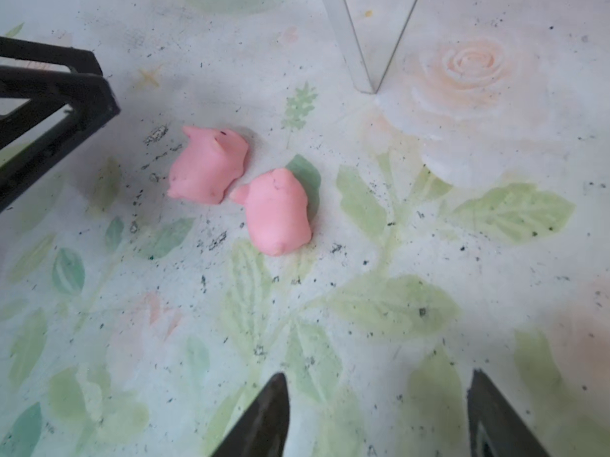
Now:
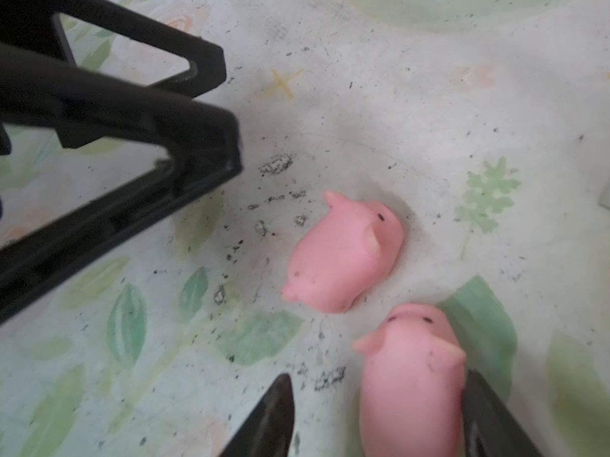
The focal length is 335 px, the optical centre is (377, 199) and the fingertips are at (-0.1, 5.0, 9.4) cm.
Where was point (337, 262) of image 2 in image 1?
[199, 164]
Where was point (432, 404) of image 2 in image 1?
[281, 202]
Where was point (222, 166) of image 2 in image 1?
[106, 109]
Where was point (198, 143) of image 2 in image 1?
[87, 97]
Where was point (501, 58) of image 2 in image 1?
[300, 20]
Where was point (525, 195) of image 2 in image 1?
[320, 100]
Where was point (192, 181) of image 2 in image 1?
[90, 120]
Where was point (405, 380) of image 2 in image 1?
[264, 198]
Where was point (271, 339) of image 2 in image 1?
[176, 236]
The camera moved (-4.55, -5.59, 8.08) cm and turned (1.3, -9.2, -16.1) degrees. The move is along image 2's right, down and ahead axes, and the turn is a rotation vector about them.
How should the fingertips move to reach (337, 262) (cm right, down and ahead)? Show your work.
Same point in image 1: (199, 164)
Lens distortion: small
With the camera's turn undone = (199, 164) rotated by (-1.3, 9.2, 16.1) degrees = (277, 136)
Shift in y = 136 - 262 = -126 px
Pixels from centre = 136 - 199 = -63 px
Depth = (focal length * move down - pixels from centre * move ahead) / shift = (335 * (-5.59) - (-63) * 8.08) / (-126) = (-1872.65 - (-509.04)) / (-126) = -1363.61 / (-126) = 10.8 cm
Right of the camera = (x - centre x) * depth / focal length = (337 - 377) * 10.8 / 335 = -1.3 cm
Down from the camera = (y - centre y) * depth / focal length = (262 - 199) * 10.8 / 335 = 2.0 cm
Offset = (right, down, depth) - fingertips = (-1.3, 2.0, 10.8) - (-0.1, 5.0, 9.4) = (-1.2, -3.0, 1.4) cm
Between the fingers? no
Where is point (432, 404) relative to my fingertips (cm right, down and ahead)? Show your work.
Same point in image 1: (281, 202)
Lens distortion: small
With the camera's turn undone = (281, 202) rotated by (-1.3, 9.2, 16.1) degrees = (338, 191)
Shift in y = 191 - 404 = -213 px
Pixels from centre = 191 - 199 = -8 px
Depth = (focal length * move down - pixels from centre * move ahead) / shift = (335 * (-5.59) - (-8) * 8.08) / (-213) = (-1872.65 - (-64.64)) / (-213) = -1808.01 / (-213) = 8.5 cm
Right of the camera ~ 1.4 cm
Down from the camera ~ 4.9 cm
Offset = (right, down, depth) - fingertips = (1.4, 4.9, 8.5) - (-0.1, 5.0, 9.4) = (1.5, -0.1, -0.9) cm
Between the fingers? yes
